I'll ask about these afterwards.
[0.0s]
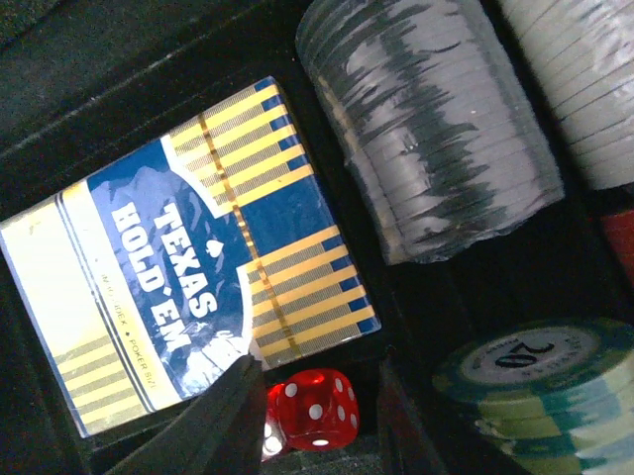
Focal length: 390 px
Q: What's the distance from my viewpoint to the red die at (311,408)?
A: About 95 millimetres.
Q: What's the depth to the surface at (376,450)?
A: About 97 millimetres.
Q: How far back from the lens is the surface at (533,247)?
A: About 90 millimetres.
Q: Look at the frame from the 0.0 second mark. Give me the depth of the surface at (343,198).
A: About 91 millimetres.
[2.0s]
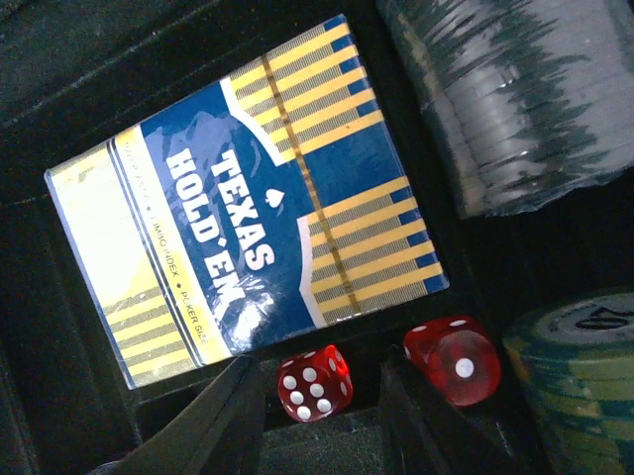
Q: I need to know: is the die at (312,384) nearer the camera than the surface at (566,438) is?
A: No.
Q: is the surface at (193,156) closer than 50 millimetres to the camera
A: No.
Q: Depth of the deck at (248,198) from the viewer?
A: About 92 millimetres.
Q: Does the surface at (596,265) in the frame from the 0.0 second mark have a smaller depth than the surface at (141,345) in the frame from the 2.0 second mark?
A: Yes.
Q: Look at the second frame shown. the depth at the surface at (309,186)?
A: About 88 millimetres.
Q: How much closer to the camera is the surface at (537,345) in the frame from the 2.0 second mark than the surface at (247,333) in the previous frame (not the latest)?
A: 22 millimetres.
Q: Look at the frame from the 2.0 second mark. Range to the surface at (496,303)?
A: About 86 millimetres.
